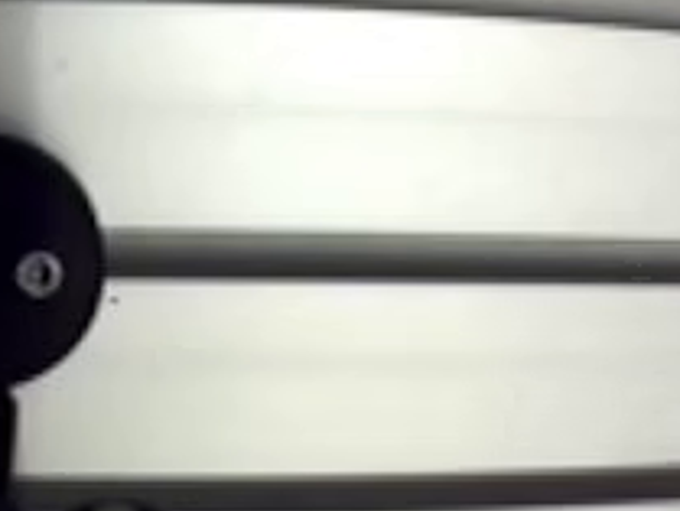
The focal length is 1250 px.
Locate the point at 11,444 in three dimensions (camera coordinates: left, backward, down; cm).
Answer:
(4.1, -15.3, 2.4)

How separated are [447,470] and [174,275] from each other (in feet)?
0.23

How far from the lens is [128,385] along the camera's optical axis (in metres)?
0.23

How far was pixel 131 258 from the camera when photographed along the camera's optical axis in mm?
223

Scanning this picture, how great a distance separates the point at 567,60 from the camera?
22.4 cm

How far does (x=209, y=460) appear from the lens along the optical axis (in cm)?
23.5

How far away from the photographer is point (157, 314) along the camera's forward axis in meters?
0.22

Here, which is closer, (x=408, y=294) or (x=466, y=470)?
(x=408, y=294)

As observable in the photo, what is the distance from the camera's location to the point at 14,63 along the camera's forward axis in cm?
20.2

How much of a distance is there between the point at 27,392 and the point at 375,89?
8.3cm

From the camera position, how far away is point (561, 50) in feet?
0.73

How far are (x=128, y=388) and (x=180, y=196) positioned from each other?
3.8cm

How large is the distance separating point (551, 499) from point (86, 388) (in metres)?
0.10

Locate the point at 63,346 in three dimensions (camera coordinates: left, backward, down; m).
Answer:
(0.047, -0.207, 0.015)

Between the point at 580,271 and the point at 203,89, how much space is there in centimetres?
8.4

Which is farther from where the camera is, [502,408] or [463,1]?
[502,408]

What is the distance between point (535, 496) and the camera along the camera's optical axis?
0.26 meters

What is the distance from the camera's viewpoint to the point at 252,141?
0.708ft

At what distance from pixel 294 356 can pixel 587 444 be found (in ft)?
0.22

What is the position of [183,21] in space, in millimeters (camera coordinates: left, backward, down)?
(26, -206, -39)
